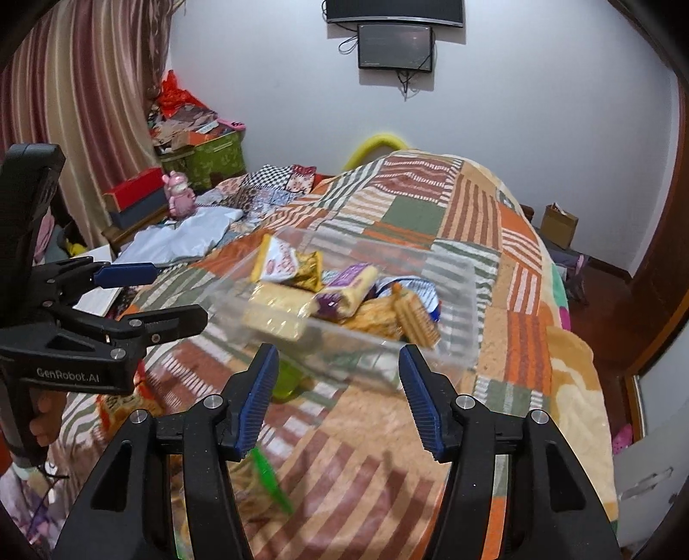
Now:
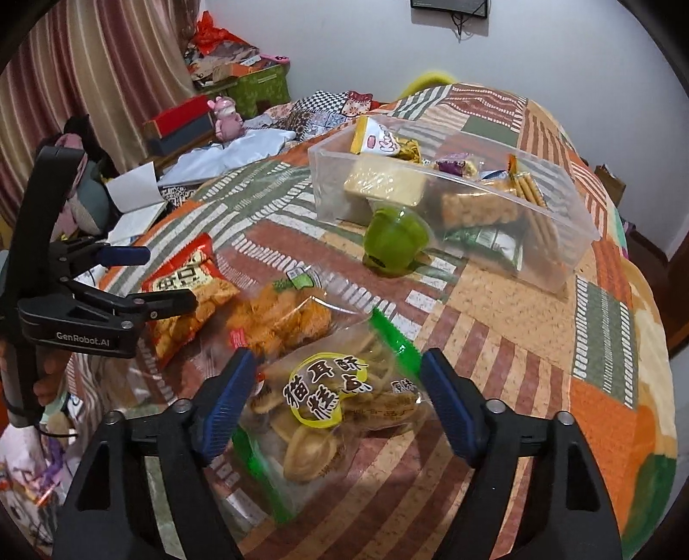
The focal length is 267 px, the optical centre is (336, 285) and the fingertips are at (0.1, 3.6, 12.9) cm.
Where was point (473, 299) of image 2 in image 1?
[346, 422]
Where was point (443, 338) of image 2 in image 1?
[310, 459]
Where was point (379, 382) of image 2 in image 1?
[243, 492]
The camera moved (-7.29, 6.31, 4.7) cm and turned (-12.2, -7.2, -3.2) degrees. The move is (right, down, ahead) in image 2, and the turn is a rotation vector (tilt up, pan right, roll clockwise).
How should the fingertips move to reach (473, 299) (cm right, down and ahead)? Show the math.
In image 1: (346, 422)
Lens distortion: too large to triangulate
Estimated depth ≈ 18.4 cm
Right of the camera ≈ 10.4 cm
Down from the camera ≈ 1.0 cm
From the fingertips = (right, down, depth) − fingertips = (10.4, 1.0, 18.4) − (0.1, 3.6, 12.9) = (10.3, -2.6, 5.5) cm
Would closing now pinch that exact spot? no
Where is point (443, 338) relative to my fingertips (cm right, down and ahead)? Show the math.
In image 1: (310, 459)
Lens distortion: too large to triangulate
Estimated depth ≈ 16.3 cm
Right of the camera ≈ 7.0 cm
Down from the camera ≈ 3.4 cm
From the fingertips = (right, down, depth) − fingertips = (7.0, 3.4, 16.3) − (0.1, 3.6, 12.9) = (6.9, -0.2, 3.4) cm
Would closing now pinch that exact spot? no
